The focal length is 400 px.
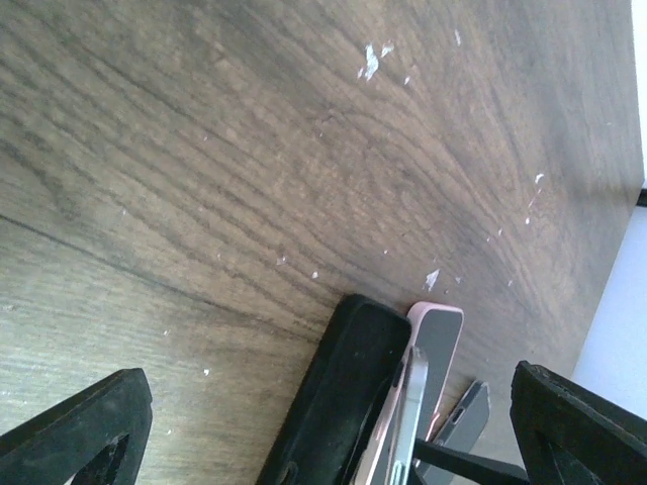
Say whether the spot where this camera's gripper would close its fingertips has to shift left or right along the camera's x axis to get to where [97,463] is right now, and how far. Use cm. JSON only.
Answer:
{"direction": "left", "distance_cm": 4.8}

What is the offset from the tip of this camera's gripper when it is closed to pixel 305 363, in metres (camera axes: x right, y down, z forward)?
(-0.013, 0.032, 0.131)

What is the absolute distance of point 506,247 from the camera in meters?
0.387

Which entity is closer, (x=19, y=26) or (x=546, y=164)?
(x=19, y=26)

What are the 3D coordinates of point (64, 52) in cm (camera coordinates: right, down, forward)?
(-8.0, -5.9, 12.0)

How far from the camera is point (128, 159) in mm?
139

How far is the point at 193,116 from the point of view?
0.495ft

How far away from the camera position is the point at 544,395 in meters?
0.079

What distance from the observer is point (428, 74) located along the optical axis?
0.243 meters

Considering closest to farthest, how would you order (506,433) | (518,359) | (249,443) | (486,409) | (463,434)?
1. (249,443)
2. (463,434)
3. (486,409)
4. (518,359)
5. (506,433)

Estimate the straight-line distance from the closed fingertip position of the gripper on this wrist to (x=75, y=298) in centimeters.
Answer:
9.9

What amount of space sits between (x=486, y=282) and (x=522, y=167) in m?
0.113

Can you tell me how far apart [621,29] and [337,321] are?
1.745 ft

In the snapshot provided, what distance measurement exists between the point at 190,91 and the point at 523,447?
153 mm

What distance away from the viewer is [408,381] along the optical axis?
0.170 m

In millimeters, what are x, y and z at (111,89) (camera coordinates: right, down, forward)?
(-72, -52, 130)

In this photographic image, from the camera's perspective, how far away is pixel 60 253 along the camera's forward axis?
0.131m

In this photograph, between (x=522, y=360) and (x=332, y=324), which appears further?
(x=522, y=360)

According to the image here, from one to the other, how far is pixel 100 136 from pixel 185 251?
0.052m

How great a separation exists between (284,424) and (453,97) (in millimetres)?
234

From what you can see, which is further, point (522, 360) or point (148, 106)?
point (522, 360)

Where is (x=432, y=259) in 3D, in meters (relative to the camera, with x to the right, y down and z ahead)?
(0.078, 0.010, 0.295)

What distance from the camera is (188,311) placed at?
0.552 ft

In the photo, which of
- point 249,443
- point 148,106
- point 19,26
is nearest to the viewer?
point 19,26

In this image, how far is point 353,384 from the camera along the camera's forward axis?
0.252m

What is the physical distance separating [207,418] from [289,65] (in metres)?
0.168

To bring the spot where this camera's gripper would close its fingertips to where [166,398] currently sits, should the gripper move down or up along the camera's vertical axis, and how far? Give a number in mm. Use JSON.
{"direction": "down", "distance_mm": 31}
